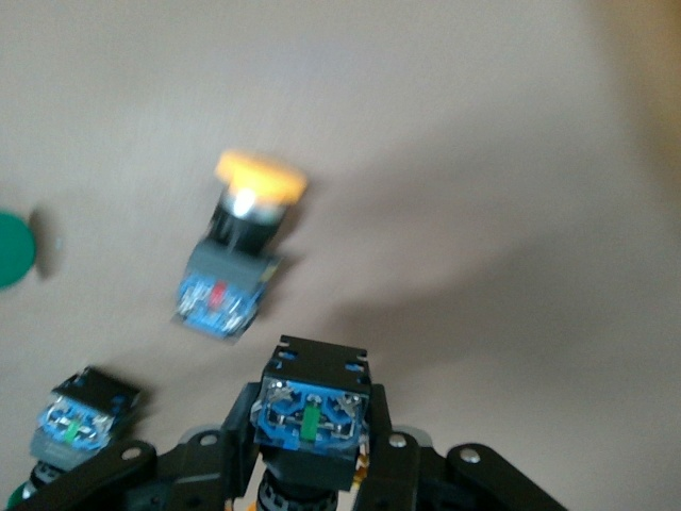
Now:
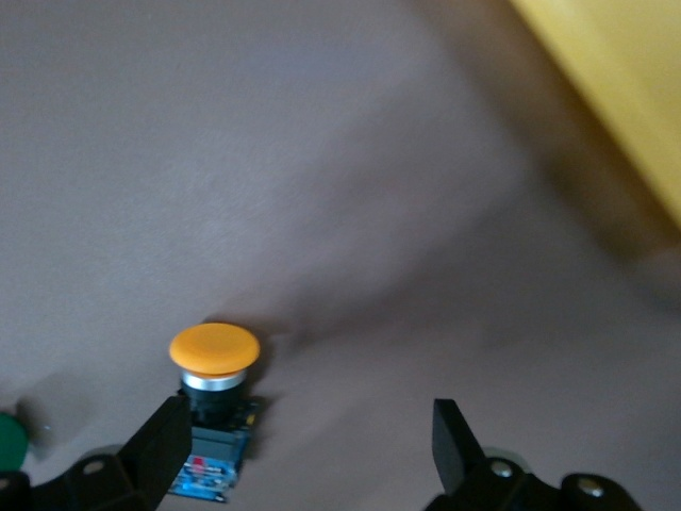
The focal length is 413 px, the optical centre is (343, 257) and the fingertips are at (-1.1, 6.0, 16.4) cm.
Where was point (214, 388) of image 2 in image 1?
[252, 218]
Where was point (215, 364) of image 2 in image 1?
[266, 184]
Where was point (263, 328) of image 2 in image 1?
[309, 175]
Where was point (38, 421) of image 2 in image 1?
[51, 232]
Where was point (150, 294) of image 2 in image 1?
[195, 126]
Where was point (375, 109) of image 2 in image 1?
out of view
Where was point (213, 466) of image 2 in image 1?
[234, 295]
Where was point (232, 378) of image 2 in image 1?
[272, 212]
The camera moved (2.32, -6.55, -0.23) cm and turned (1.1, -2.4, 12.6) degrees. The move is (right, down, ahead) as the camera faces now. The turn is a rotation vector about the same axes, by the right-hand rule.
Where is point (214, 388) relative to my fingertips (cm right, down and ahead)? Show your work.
In image 1: (252, 218)
Lens distortion: small
Without the rotation = (252, 218) rotated by (-1.1, 2.4, -12.6) degrees = (265, 245)
Disparity in y = 245 − 388 = -143 px
Pixels from centre = 245 − 257 = -12 px
Depth = (focal length × move down − pixels from centre × move ahead) / disparity = (413 × (-6.55) − (-12) × (-0.23)) / (-143) = (-2705.15 − 2.76) / (-143) = -2707.91 / (-143) = 18.9 cm
Right of the camera = (x − centre x) × depth / focal length = (214 − 343) × 18.9 / 413 = -5.9 cm
Down from the camera = (y − centre y) × depth / focal length = (388 − 257) × 18.9 / 413 = 6.0 cm
Offset = (right, down, depth) − fingertips = (-5.9, 6.0, 18.9) − (-1.1, 6.0, 16.4) = (-4.8, 0.0, 2.5) cm
Between the fingers? no
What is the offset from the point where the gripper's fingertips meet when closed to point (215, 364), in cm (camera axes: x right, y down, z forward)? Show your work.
In image 1: (266, 184)
Lens distortion: small
Without the rotation = (266, 184) rotated by (-1.1, 2.4, -12.6) degrees = (271, 209)
Disparity in y = 209 − 364 = -155 px
Pixels from centre = 209 − 257 = -48 px
Depth = (focal length × move down − pixels from centre × move ahead) / disparity = (413 × (-6.55) − (-48) × (-0.23)) / (-155) = (-2705.15 − 11.04) / (-155) = -2716.19 / (-155) = 17.5 cm
Right of the camera = (x − centre x) × depth / focal length = (215 − 343) × 17.5 / 413 = -5.4 cm
Down from the camera = (y − centre y) × depth / focal length = (364 − 257) × 17.5 / 413 = 4.5 cm
Offset = (right, down, depth) − fingertips = (-5.4, 4.5, 17.5) − (-1.1, 6.0, 16.4) = (-4.3, -1.5, 1.1) cm
Between the fingers? maybe
